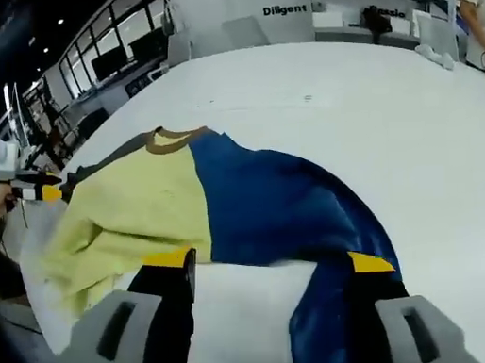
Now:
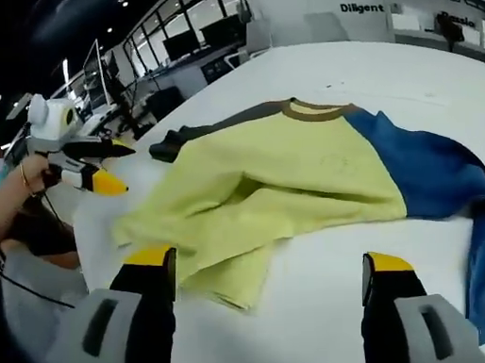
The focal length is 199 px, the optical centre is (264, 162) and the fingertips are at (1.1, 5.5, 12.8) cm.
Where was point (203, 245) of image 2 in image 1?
[73, 277]
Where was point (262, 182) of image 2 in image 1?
[104, 226]
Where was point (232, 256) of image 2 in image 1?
[85, 287]
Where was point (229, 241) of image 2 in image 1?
[82, 276]
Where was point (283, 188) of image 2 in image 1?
[114, 231]
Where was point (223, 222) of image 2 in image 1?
[83, 259]
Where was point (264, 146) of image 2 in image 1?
[121, 186]
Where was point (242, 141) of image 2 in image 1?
[109, 182]
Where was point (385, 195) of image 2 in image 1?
[195, 236]
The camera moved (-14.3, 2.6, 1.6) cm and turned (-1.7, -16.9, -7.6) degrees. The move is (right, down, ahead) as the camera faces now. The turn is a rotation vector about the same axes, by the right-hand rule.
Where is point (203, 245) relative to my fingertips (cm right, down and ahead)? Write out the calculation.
Same point in image 1: (73, 277)
Lens distortion: too large to triangulate
Depth by eye ≈ 18.2 cm
Right of the camera ≈ -6.2 cm
Down from the camera ≈ 8.4 cm
From the fingertips = (right, down, depth) - fingertips = (-6.2, 8.4, 18.2) - (1.1, 5.5, 12.8) = (-7.3, 2.9, 5.4) cm
Would closing now pinch that exact spot? no
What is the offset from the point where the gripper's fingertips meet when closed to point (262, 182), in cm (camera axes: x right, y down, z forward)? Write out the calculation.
Same point in image 1: (104, 226)
Lens distortion: too large to triangulate
Depth by eye ≈ 21.2 cm
Right of the camera = (x - centre x) · depth / focal length = (262 - 264) · 21.2 / 199 = -0.2 cm
Down from the camera = (y - centre y) · depth / focal length = (182 - 162) · 21.2 / 199 = 2.1 cm
From the fingertips = (right, down, depth) - fingertips = (-0.2, 2.1, 21.2) - (1.1, 5.5, 12.8) = (-1.3, -3.4, 8.4) cm
Would closing now pinch that exact spot? no
